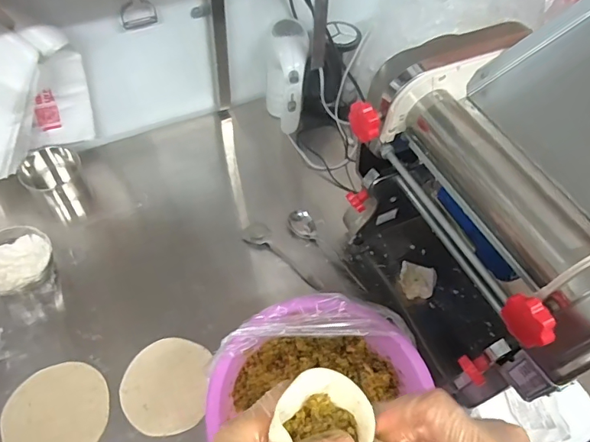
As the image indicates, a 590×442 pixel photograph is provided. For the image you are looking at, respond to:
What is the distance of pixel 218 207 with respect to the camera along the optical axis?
3.752 ft

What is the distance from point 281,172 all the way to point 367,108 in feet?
1.73

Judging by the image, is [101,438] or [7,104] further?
[7,104]

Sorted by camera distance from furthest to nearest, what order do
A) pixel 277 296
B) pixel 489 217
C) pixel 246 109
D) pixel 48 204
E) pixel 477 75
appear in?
pixel 277 296, pixel 246 109, pixel 48 204, pixel 477 75, pixel 489 217

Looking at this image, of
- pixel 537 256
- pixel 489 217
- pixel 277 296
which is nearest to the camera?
pixel 537 256

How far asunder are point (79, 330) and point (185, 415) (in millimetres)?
214

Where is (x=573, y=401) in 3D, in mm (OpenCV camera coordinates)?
(390, 253, 649)

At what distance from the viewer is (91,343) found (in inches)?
26.39

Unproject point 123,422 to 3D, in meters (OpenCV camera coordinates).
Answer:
(-0.229, 0.269, 0.610)

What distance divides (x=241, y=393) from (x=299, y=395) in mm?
371

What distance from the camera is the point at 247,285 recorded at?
3.909ft

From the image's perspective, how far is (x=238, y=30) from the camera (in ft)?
2.84

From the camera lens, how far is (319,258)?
803mm

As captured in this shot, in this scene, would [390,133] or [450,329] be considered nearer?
[390,133]

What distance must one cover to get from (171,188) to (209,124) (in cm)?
17.5

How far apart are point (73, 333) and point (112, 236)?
1.030 ft

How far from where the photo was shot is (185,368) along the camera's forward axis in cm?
64.9

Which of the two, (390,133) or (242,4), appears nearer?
(390,133)

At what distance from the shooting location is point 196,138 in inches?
39.31

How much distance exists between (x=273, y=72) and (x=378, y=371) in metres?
0.56

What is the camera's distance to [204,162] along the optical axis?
3.448 ft

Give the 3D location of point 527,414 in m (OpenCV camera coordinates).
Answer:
(0.321, 0.267, 0.638)

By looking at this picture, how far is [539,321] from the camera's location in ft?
1.25
